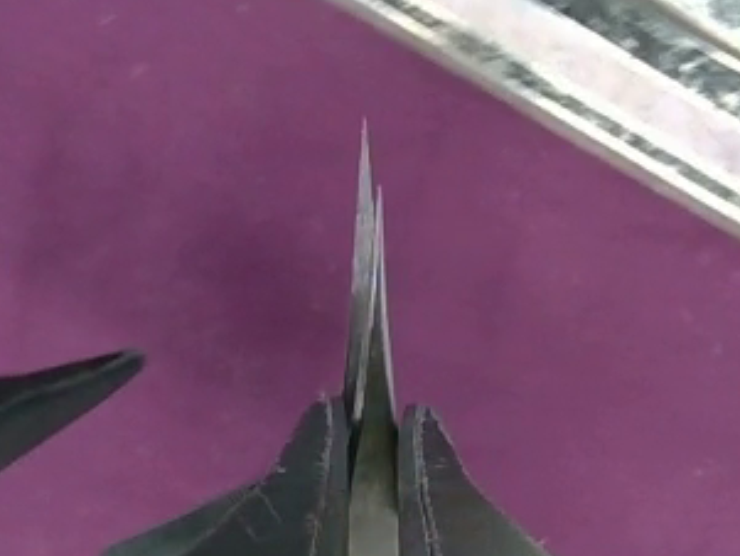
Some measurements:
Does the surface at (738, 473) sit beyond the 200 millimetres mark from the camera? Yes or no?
yes

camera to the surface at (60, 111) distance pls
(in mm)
286 millimetres

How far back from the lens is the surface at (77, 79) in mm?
281 millimetres

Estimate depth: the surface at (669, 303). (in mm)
276 millimetres

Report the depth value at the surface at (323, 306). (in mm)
296 millimetres

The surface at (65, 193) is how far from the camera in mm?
297 millimetres

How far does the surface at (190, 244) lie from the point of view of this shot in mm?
296 millimetres

